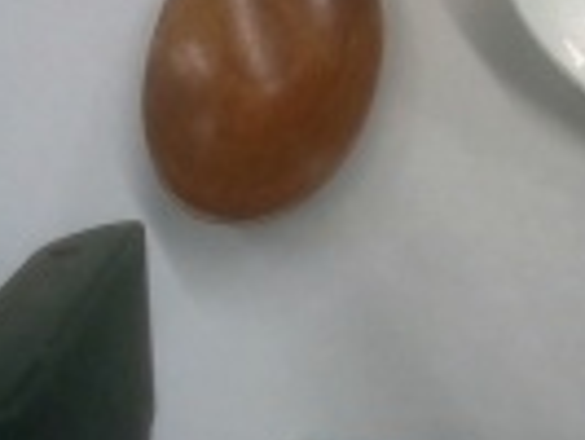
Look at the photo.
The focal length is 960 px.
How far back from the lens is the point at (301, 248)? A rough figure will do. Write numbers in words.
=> eighteen centimetres
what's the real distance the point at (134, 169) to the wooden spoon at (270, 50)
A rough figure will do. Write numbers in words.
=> four centimetres
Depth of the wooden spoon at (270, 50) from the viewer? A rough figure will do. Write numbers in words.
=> sixteen centimetres
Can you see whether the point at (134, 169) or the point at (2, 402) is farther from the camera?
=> the point at (134, 169)
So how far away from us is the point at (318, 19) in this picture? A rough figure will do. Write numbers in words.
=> seventeen centimetres
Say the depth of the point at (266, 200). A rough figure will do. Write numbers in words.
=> sixteen centimetres
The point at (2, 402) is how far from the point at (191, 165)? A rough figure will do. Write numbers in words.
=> nine centimetres
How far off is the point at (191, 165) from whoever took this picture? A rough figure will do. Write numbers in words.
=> sixteen centimetres
